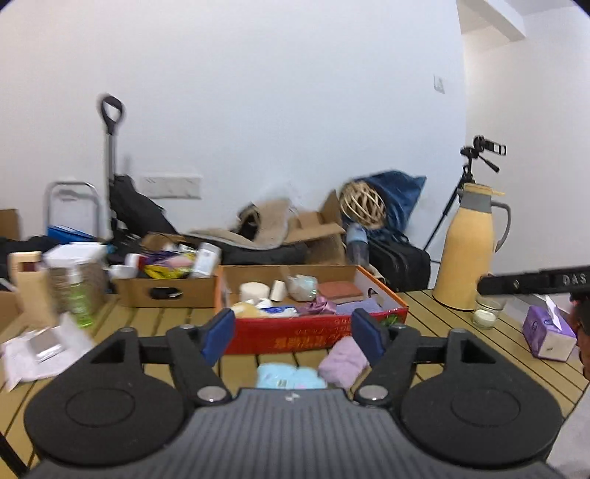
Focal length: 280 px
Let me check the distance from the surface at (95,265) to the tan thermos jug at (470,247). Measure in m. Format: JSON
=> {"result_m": 0.826}
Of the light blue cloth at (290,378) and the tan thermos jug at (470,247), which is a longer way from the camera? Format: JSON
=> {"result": "tan thermos jug"}
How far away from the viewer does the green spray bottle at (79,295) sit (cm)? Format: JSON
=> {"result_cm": 38.3}
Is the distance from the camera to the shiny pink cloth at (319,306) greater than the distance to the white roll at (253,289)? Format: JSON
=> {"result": false}
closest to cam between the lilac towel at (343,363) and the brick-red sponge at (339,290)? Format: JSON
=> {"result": "lilac towel"}
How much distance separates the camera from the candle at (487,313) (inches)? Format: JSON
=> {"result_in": 19.6}
